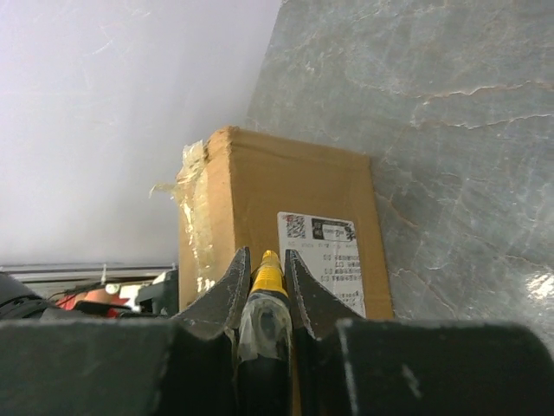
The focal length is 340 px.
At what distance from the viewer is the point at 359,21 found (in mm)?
310

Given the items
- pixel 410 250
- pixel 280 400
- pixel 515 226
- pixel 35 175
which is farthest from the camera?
pixel 35 175

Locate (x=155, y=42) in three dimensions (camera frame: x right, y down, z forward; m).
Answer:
(-0.176, -0.243, 0.492)

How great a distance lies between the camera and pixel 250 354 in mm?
71

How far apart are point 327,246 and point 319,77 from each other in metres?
0.208

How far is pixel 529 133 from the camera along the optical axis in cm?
18.4

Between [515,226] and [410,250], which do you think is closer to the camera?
[515,226]

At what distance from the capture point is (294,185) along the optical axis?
0.768ft

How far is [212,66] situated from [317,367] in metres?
0.563

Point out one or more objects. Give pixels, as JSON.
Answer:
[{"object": "white label", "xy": [316, 261]}]

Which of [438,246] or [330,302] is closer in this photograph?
[330,302]

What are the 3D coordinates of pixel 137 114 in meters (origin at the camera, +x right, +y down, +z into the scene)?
(-0.225, -0.153, 0.548)

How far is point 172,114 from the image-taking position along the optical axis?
0.569 m

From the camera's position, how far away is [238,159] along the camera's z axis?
21.3 cm

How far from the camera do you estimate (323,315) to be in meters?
0.079

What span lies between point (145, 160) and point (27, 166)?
7.07 inches

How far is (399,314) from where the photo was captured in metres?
0.256

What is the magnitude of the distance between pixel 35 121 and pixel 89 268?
1.047 feet
